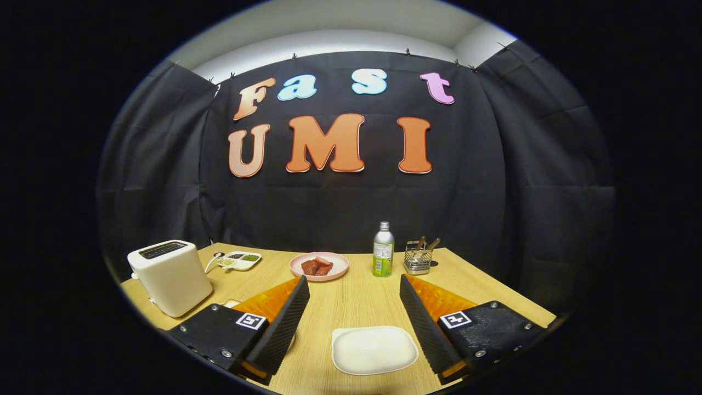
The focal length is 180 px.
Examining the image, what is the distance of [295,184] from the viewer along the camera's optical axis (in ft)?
2.715

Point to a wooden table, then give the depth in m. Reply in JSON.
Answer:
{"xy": [356, 302], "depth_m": 0.390}

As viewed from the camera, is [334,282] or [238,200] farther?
[238,200]

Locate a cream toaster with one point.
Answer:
(170, 276)

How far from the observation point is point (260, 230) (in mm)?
879

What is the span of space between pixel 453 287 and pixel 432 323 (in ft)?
1.531

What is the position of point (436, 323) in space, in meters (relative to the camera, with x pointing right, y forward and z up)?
(0.043, 0.067, -0.072)

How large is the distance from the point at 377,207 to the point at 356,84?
0.748m

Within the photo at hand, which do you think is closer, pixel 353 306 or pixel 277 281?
pixel 353 306

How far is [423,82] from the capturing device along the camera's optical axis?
714 mm

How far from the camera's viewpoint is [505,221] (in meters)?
0.705

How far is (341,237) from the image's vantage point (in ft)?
2.744

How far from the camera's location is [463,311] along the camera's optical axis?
65 millimetres

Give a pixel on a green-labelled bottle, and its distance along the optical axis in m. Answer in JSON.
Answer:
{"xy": [383, 249], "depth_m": 0.505}

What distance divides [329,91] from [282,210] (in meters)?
0.755

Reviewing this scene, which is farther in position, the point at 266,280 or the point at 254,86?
the point at 254,86

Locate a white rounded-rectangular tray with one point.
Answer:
[374, 349]

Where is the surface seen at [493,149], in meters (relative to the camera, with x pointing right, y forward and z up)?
(0.734, 0.697, 0.338)

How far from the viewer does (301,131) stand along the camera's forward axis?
783mm

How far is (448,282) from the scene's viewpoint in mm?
445

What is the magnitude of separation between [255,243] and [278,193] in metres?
0.373
